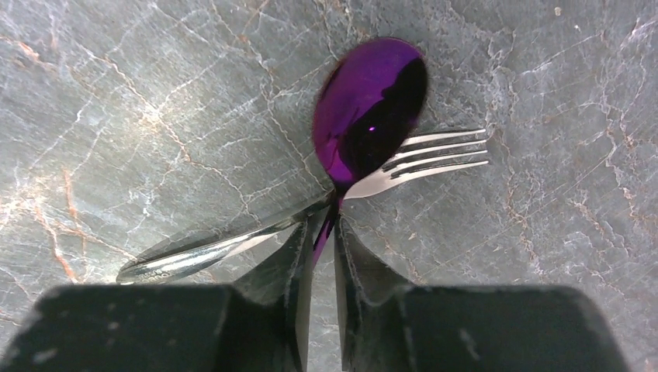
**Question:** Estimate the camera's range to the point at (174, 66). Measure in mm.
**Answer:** About 106 mm

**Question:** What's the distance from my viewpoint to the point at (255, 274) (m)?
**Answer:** About 0.086 m

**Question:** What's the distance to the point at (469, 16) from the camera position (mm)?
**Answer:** About 115 mm

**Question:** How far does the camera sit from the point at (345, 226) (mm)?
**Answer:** About 131 mm

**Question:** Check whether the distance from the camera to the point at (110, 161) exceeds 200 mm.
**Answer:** No

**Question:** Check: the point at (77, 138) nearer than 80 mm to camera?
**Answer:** No

